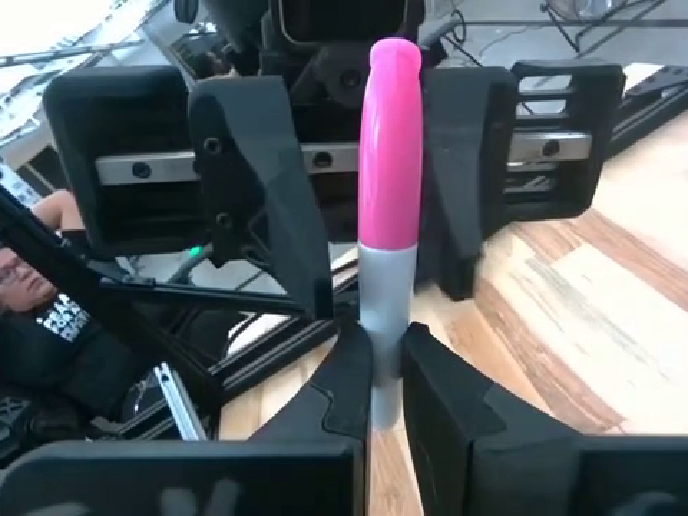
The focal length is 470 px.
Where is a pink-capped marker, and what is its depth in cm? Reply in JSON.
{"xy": [393, 119], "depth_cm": 7.9}
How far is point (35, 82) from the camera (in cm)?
381.0
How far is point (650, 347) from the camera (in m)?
0.361
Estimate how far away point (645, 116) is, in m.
0.548
